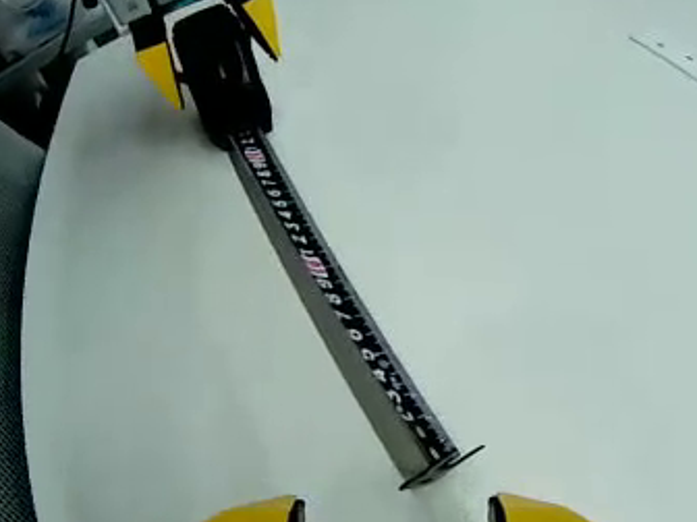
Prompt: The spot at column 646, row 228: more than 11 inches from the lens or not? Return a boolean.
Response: False

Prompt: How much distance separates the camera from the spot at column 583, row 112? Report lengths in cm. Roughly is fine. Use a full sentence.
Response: The spot at column 583, row 112 lies at roughly 26 centimetres from the camera.

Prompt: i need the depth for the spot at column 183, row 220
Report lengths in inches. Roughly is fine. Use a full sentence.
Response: The spot at column 183, row 220 lies at roughly 10 inches from the camera.

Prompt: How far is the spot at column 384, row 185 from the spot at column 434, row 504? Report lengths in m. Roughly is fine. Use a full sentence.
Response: A string stretched from the spot at column 384, row 185 to the spot at column 434, row 504 would measure 0.16 metres.

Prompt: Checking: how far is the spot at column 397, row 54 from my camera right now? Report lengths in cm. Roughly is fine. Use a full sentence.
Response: The spot at column 397, row 54 is at a depth of 33 centimetres.

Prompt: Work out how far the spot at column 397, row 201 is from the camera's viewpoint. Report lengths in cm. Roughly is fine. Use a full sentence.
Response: From where the picture was taken, the spot at column 397, row 201 is about 23 centimetres away.

